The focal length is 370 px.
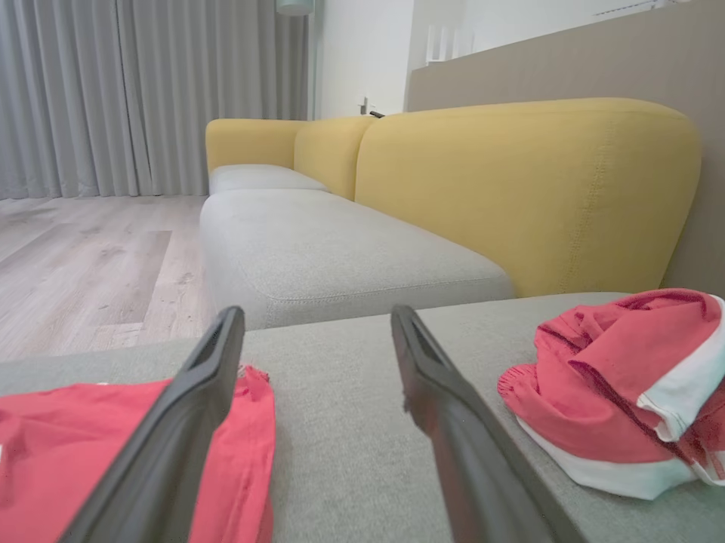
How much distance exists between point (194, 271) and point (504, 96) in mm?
1351

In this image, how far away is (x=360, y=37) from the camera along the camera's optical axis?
228.4cm

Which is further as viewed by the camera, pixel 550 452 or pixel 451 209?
pixel 451 209

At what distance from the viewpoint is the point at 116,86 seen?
280.8cm

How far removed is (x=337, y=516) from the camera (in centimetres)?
19.8

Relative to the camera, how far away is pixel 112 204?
8.737 ft

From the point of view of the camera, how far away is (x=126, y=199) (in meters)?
2.920

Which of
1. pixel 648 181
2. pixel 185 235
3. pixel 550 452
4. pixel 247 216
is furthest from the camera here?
pixel 185 235

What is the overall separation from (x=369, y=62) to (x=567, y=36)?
133.8cm

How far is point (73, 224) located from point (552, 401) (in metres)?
2.698

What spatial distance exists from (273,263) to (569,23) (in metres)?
1.412

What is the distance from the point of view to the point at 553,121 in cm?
79.5

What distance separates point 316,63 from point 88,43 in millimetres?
1812

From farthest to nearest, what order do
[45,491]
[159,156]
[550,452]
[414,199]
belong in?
1. [159,156]
2. [414,199]
3. [550,452]
4. [45,491]

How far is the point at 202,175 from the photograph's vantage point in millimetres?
3271

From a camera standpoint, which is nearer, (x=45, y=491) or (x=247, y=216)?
(x=45, y=491)

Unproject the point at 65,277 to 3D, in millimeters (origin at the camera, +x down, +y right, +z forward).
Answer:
(22, -1207, 1346)

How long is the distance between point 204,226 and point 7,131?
2830 mm

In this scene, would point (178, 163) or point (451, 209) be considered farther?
point (178, 163)

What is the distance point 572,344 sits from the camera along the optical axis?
0.314m

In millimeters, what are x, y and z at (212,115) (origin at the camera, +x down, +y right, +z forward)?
(-1393, -1324, 3168)

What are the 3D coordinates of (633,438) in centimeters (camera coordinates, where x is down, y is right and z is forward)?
(10.1, 16.3, 23.3)

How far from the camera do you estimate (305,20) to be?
3230 mm
